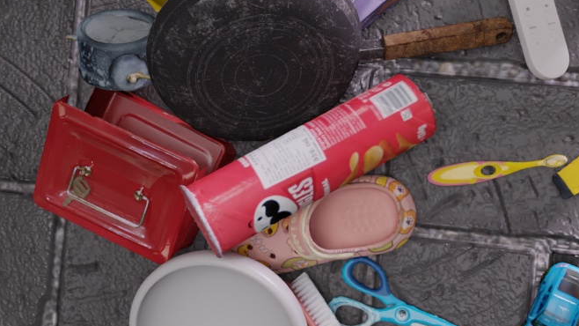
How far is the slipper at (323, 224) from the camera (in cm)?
78.2
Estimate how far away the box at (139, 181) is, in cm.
81.0
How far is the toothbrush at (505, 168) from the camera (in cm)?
78.8
